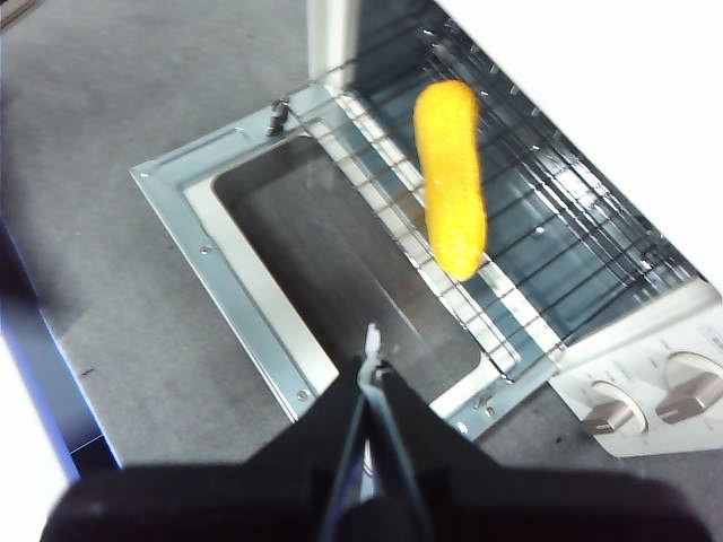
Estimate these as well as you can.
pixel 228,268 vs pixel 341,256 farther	pixel 341,256
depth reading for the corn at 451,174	30.6 cm
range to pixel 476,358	38.0 cm
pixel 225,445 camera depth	33.9 cm
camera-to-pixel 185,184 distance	36.3 cm
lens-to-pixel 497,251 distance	38.4 cm
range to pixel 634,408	27.8 cm
